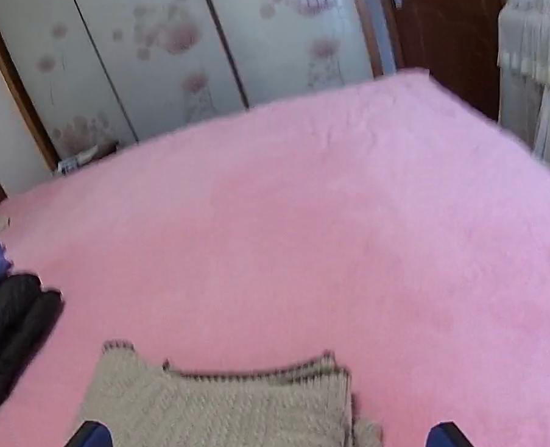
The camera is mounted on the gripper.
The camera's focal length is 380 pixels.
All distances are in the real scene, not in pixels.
* **the spot at pixel (168, 59) to the spot at pixel (152, 181) dist:** 48.3 in
* **lens-to-spot at pixel (168, 59) distance:** 72.7 in
* **distance camera to the spot at pixel (152, 181):** 37.4 in
* **straight-line distance the spot at pixel (176, 270) to the spot at pixel (374, 247):** 11.0 in
* **distance the spot at pixel (203, 28) to the spot at pixel (44, 352):** 69.7 in
* **distance camera to the spot at pixel (44, 352):** 18.4 in
